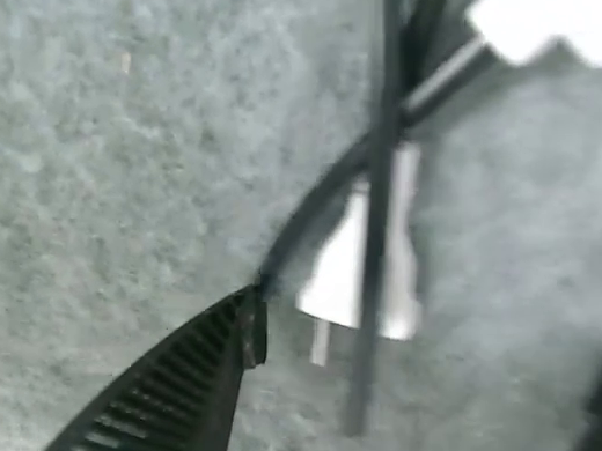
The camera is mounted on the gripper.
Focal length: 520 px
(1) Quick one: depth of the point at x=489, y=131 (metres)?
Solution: 0.097
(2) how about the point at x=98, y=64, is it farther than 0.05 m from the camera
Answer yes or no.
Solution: Yes
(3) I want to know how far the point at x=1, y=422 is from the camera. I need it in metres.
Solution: 0.187
